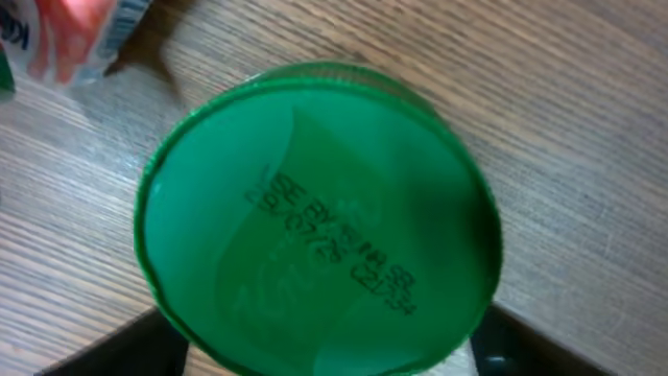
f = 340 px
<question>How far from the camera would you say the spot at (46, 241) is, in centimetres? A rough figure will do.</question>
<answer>approx. 17 centimetres</answer>
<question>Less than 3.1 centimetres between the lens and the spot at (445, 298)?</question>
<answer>nope</answer>
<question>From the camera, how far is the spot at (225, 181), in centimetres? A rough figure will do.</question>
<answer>approx. 7 centimetres</answer>
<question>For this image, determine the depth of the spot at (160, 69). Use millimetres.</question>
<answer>approx. 132 millimetres</answer>
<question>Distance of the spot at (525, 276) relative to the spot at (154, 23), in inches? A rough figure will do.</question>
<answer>approx. 7 inches</answer>
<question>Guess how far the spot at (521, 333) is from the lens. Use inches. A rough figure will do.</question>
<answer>approx. 3 inches</answer>
